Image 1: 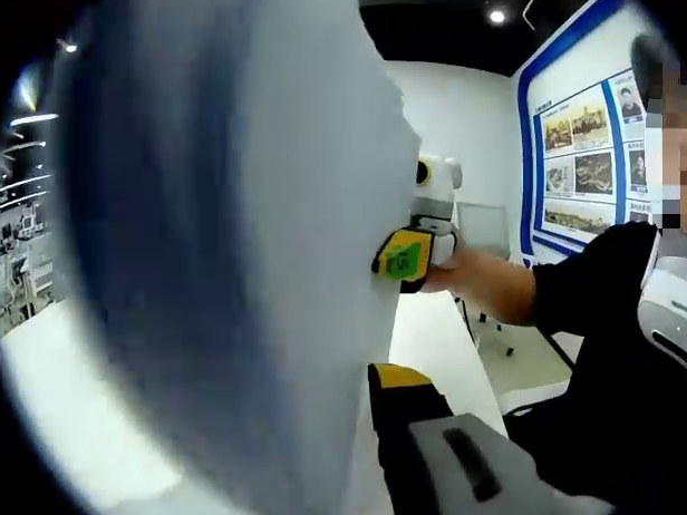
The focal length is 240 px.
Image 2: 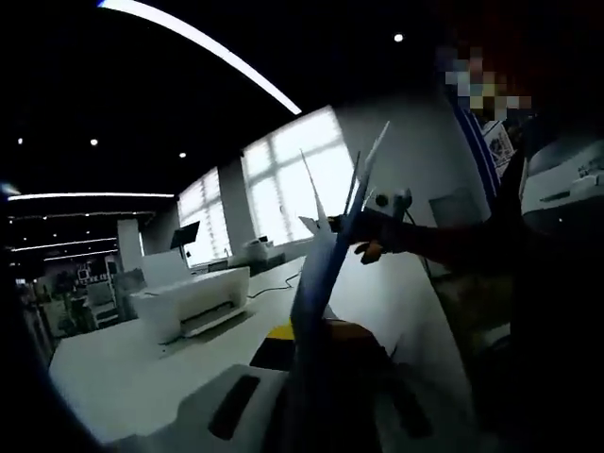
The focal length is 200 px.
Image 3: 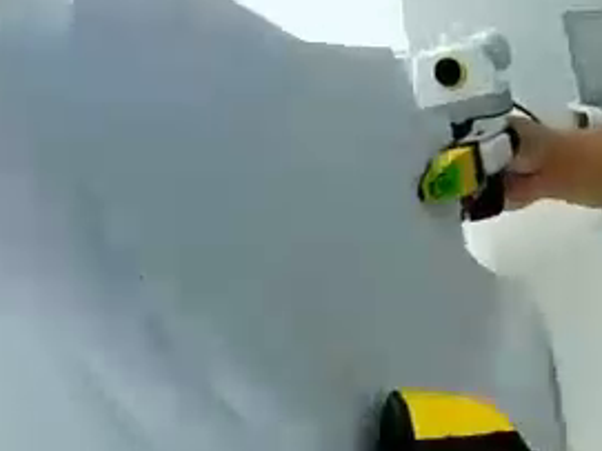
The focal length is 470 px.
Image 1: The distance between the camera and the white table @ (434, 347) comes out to 0.36m.
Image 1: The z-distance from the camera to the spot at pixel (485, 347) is 1.39m.
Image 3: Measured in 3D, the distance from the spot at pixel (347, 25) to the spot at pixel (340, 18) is 0.05m.
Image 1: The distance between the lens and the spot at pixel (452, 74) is 1.74m.
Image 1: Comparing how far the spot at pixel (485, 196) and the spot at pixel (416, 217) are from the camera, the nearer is the spot at pixel (416, 217).
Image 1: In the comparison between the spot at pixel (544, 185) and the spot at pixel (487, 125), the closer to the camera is the spot at pixel (544, 185).
